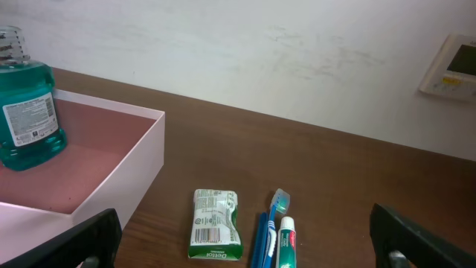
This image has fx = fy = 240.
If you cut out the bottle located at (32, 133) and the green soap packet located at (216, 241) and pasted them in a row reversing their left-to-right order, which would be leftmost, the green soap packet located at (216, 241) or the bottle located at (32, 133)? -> the green soap packet
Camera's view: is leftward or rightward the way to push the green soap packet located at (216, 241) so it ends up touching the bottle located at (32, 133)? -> leftward
